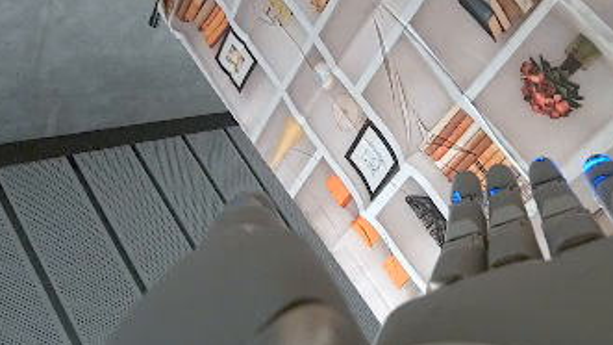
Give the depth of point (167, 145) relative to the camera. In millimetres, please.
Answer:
1823
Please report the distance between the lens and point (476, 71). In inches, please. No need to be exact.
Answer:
24
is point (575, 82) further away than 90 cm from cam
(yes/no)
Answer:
No
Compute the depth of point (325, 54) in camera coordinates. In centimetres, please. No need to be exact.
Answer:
82
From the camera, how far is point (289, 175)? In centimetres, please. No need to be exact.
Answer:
95
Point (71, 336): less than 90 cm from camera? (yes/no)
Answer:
No
